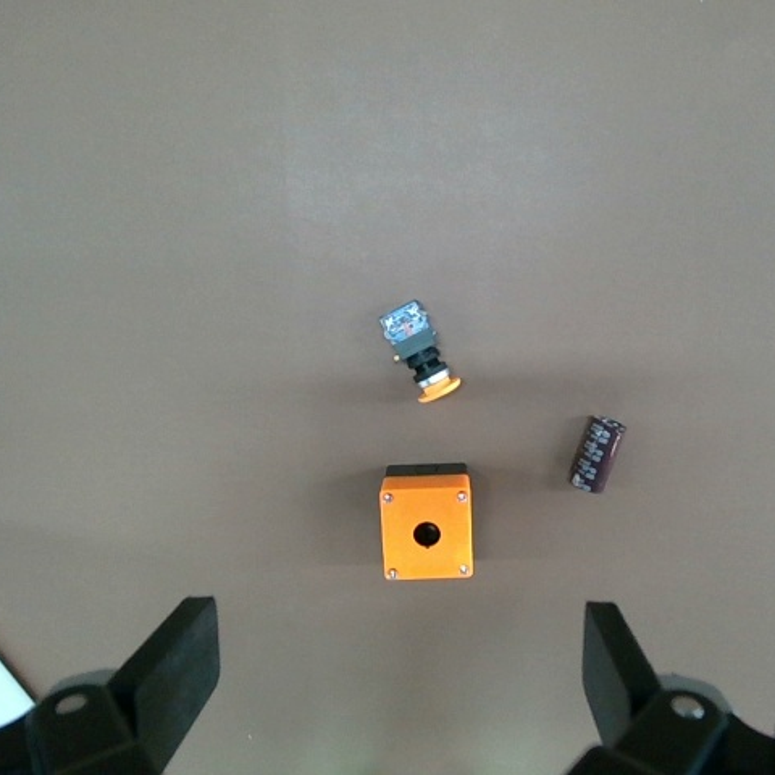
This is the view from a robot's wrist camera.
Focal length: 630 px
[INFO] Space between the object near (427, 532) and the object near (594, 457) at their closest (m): 0.09
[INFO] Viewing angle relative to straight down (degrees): 13
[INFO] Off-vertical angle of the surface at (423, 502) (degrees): 83
